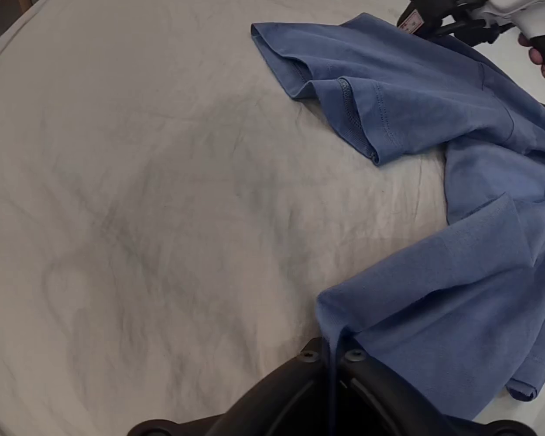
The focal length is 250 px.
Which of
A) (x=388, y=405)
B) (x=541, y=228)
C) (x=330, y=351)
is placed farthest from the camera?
(x=541, y=228)

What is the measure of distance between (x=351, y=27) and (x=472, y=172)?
166 millimetres

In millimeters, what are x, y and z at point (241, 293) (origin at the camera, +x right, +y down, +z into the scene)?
(-15, 34, 111)

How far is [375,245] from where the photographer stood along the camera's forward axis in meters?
0.122

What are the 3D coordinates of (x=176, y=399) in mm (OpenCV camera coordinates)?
(-51, 84, 94)

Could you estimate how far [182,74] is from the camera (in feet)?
0.477

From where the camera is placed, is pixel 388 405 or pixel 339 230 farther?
pixel 339 230

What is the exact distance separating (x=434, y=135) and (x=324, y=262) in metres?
0.116

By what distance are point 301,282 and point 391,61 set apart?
0.183 m

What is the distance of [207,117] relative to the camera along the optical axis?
0.136 m

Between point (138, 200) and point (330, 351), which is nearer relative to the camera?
point (330, 351)

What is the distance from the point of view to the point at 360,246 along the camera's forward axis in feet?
0.397

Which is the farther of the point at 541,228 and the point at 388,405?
the point at 541,228

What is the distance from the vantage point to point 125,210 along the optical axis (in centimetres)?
11.6

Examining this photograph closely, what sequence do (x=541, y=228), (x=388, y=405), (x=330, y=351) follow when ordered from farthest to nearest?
(x=541, y=228)
(x=330, y=351)
(x=388, y=405)

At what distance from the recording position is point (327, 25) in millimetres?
172

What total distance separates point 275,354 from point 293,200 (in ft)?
0.247

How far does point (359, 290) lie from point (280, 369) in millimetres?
51

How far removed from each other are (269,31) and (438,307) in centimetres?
22.3

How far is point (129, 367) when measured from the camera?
0.316 feet

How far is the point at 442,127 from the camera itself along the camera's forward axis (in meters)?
0.136

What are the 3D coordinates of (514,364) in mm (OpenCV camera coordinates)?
(148, 95, 85)

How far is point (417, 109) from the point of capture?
134 millimetres
